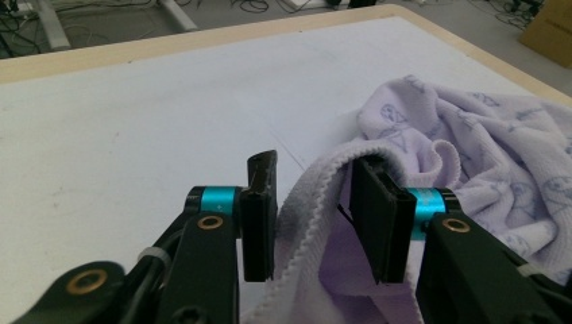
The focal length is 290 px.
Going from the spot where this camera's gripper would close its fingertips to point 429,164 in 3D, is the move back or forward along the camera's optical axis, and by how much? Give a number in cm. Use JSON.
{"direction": "forward", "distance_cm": 7.7}

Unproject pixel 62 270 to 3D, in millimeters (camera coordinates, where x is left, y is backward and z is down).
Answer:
(111, -145, 55)

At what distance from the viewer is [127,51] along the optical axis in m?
0.287

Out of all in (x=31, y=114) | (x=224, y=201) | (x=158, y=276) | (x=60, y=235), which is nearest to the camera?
(x=158, y=276)

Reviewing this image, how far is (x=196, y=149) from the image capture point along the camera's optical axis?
212 mm

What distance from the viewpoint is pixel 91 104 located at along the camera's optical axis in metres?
0.226

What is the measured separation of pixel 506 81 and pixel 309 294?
0.424 m

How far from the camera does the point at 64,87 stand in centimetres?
23.4

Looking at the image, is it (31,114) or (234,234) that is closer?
(234,234)

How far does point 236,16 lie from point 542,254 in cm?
193.7

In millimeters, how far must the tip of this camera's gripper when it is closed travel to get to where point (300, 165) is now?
105

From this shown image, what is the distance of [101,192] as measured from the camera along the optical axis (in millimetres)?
177

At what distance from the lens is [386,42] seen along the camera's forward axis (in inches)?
15.93

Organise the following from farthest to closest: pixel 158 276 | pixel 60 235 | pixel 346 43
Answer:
pixel 346 43
pixel 60 235
pixel 158 276

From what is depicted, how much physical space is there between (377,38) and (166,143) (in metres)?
0.332

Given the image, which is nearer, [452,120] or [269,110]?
[452,120]

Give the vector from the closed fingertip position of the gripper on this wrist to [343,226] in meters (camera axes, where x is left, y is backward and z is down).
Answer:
(-0.013, -0.004, 0.019)

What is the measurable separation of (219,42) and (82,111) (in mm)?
166

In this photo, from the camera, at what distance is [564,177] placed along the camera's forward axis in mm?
178

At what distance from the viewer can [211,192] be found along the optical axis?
0.085m

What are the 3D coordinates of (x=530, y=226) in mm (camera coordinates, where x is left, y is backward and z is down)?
(-148, -174, 39)

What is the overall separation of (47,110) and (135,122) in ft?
0.208

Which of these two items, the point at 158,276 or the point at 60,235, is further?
the point at 60,235

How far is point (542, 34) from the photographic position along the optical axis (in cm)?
206.1

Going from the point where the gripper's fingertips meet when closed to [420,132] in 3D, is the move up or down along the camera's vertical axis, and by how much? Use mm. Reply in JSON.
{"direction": "up", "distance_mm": 26}

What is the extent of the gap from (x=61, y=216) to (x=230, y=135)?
117 millimetres

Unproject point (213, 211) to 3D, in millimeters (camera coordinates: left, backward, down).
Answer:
(20, -82, 14)
